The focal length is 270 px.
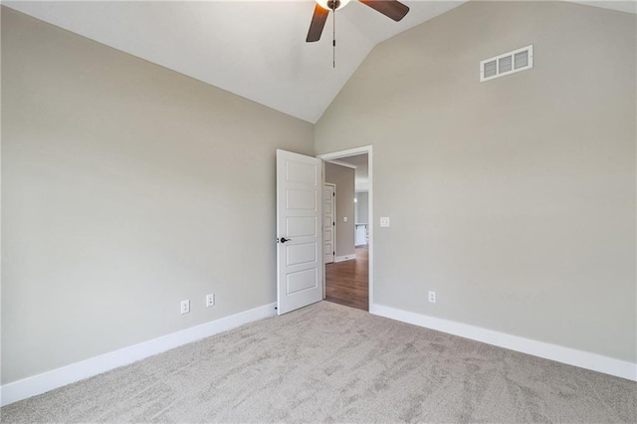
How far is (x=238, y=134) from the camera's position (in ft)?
10.4

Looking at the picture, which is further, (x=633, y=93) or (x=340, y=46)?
(x=340, y=46)

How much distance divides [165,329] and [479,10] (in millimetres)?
4351

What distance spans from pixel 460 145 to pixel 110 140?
325cm

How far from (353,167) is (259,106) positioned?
4606mm

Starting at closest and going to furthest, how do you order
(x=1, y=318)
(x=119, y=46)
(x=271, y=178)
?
(x=1, y=318) < (x=119, y=46) < (x=271, y=178)

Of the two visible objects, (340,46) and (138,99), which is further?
(340,46)

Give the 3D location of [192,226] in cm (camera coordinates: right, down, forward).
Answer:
(-128, 15, 276)

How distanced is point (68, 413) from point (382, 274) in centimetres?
297

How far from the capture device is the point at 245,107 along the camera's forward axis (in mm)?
3242

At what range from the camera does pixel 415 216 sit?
3121 mm

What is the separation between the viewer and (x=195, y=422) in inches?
65.2

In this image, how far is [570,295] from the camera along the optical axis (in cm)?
227

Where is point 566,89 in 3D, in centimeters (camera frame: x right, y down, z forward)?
(207, -102, 226)

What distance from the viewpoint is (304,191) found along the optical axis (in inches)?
148

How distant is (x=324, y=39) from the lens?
2977 mm

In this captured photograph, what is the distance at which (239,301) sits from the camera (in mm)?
3158

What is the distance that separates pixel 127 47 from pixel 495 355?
414cm

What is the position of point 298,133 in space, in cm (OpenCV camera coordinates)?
(-29, -112, 390)

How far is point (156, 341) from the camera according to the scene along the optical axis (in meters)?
2.49

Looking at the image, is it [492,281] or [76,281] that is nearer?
[76,281]

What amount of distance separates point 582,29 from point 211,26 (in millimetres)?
3104

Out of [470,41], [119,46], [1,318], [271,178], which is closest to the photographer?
[1,318]
